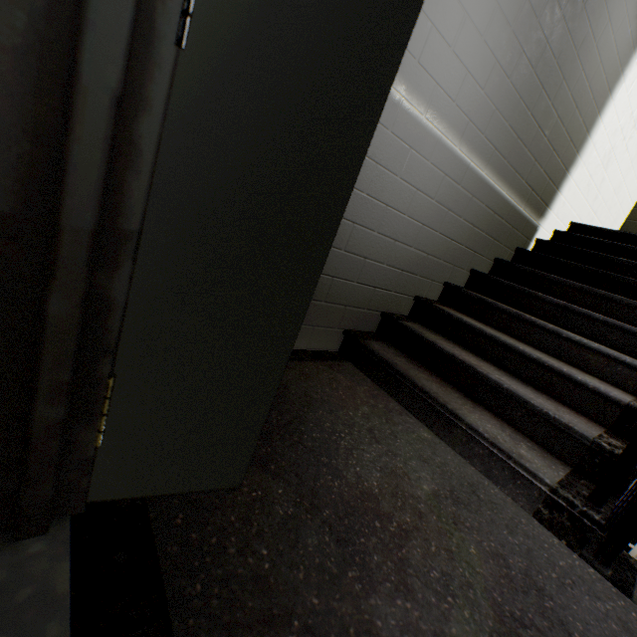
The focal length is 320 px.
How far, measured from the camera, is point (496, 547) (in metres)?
1.07

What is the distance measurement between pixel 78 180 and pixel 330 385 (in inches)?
57.4

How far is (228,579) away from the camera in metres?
0.70

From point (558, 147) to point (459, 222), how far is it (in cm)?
127

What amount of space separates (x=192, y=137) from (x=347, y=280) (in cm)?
153

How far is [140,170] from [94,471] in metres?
0.65

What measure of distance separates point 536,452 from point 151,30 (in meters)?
1.91

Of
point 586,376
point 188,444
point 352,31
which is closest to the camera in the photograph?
point 352,31

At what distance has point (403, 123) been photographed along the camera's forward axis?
1.73m

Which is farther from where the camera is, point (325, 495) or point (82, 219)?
point (325, 495)

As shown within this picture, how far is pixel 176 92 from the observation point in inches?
19.7

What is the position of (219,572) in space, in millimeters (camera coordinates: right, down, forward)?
(-220, 565, 708)

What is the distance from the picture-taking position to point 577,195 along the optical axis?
3330 mm

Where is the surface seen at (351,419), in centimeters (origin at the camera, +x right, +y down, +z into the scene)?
(16, 47, 149)

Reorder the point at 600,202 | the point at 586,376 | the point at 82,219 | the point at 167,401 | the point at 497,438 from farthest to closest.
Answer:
the point at 600,202 > the point at 586,376 > the point at 497,438 > the point at 167,401 > the point at 82,219

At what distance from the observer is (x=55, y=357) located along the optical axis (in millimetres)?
528

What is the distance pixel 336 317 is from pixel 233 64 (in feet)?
5.43

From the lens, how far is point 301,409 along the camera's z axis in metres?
1.42

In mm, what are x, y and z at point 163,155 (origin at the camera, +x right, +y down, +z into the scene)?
(-256, -269, 526)

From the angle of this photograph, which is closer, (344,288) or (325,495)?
(325,495)

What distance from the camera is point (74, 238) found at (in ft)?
1.55

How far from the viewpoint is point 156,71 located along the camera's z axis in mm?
466

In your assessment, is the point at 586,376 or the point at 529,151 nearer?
the point at 586,376
